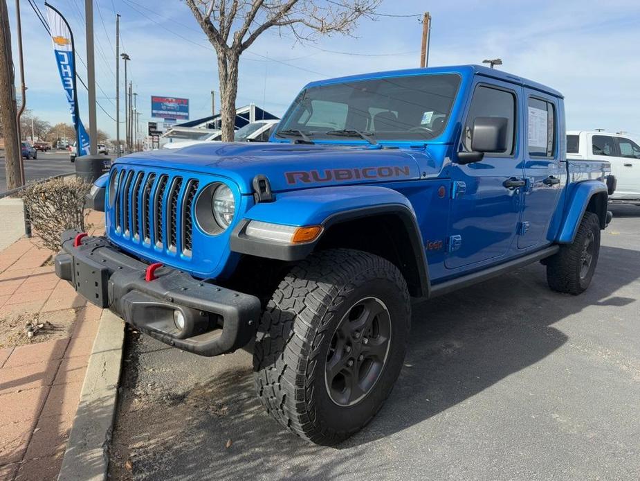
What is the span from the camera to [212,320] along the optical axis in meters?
2.09

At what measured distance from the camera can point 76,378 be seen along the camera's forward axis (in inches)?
116

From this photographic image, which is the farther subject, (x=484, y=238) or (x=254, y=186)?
(x=484, y=238)

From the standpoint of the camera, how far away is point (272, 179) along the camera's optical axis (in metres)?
2.24

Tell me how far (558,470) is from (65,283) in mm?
4420

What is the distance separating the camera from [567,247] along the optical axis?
4.95m

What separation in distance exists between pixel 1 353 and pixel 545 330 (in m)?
4.16

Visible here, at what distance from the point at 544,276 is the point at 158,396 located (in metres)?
4.97

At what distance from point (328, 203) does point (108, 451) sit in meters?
1.56

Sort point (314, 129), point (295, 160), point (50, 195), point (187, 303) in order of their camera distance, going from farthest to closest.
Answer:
point (50, 195) → point (314, 129) → point (295, 160) → point (187, 303)

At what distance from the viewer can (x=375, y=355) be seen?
259 centimetres

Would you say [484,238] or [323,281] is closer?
[323,281]

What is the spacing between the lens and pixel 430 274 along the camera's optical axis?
124 inches

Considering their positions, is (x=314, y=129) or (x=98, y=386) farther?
(x=314, y=129)

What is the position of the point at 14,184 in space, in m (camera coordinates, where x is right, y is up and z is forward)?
(-7.09, 1.31, 11.30)

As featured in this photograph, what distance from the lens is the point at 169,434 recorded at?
2.51 meters

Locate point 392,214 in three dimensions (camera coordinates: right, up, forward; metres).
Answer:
(0.38, 0.14, 2.56)

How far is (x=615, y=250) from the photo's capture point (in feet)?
26.5

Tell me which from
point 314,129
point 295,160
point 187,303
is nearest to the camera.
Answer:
point 187,303

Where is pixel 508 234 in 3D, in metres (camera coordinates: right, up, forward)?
(1.48, 0.05, 3.83)

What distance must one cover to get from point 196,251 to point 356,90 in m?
2.11

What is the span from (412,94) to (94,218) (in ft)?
21.6

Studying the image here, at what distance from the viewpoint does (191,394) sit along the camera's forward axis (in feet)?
9.54
